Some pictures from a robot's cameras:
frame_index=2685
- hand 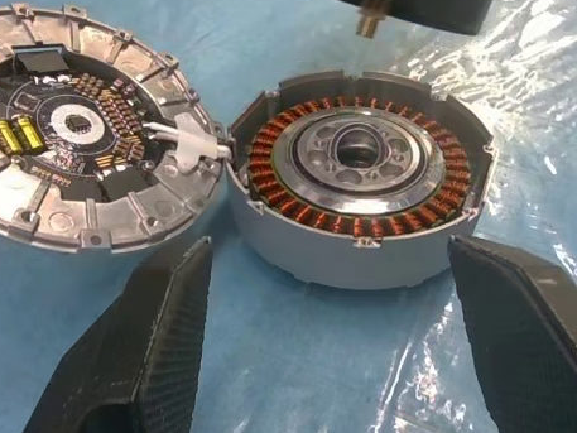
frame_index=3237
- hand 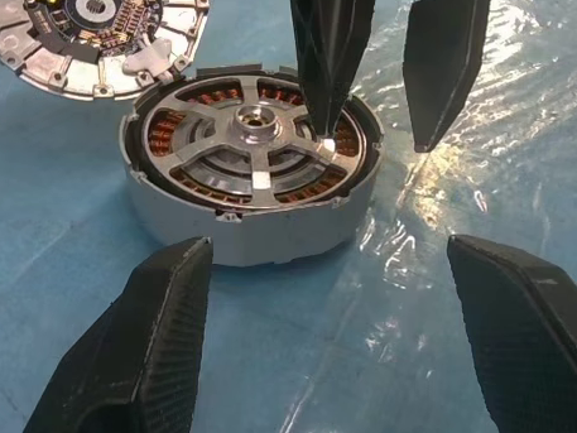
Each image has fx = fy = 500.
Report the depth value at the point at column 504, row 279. ~3.2 in
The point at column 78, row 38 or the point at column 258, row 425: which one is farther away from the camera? the point at column 78, row 38
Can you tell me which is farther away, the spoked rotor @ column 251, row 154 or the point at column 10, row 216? the point at column 10, row 216
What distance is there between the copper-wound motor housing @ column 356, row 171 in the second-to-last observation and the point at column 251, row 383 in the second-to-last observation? ~3.0 in
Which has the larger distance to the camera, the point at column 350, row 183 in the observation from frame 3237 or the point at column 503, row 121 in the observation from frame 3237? the point at column 503, row 121 in the observation from frame 3237
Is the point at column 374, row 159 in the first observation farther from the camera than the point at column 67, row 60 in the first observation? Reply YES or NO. YES
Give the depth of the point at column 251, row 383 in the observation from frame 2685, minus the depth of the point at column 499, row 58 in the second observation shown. -6.4 in
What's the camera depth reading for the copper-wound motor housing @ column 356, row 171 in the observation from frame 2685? ~6.5 in
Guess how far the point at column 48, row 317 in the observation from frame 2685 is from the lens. ~6.8 in
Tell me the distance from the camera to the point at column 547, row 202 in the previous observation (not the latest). ~8.0 in
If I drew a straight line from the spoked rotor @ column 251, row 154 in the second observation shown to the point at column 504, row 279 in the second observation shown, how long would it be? ~4.2 in
